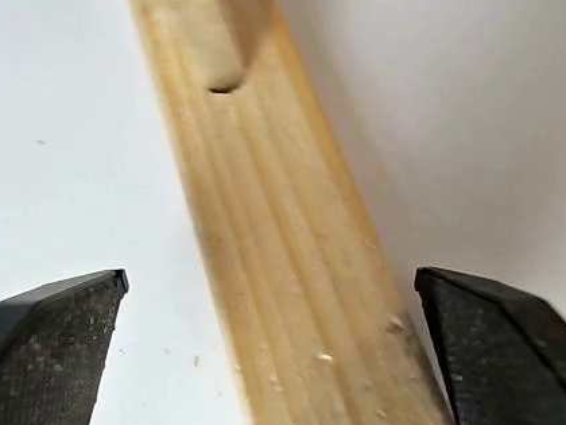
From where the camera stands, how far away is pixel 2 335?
59 millimetres

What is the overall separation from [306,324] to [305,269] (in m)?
0.014

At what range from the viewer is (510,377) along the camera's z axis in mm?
66

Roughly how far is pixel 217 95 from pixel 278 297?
0.186 ft

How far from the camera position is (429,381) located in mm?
86

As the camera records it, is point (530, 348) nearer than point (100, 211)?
Yes

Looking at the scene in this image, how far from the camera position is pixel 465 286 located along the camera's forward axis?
8.1cm

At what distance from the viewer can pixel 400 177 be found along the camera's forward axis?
12.8 centimetres

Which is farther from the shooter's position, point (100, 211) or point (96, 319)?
point (100, 211)

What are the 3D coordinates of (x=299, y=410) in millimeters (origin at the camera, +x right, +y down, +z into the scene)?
(4, 44, 87)

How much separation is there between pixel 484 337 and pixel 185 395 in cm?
7.7

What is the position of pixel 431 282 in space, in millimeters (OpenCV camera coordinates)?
(33, 16, 91)

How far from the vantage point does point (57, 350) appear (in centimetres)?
6.6

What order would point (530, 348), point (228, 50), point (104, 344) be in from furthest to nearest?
point (228, 50), point (104, 344), point (530, 348)

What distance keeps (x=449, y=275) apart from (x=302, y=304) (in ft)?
0.108

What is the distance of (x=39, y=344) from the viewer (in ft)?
0.203

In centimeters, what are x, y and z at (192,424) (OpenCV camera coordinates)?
(-2.5, 5.7, 10.5)

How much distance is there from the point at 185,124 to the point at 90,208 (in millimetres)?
47

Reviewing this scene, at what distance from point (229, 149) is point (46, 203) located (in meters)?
0.072

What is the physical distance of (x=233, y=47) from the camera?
11.5 cm

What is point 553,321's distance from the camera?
6.7 cm

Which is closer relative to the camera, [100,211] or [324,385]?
[324,385]

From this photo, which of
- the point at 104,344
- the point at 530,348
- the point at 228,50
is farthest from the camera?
the point at 228,50
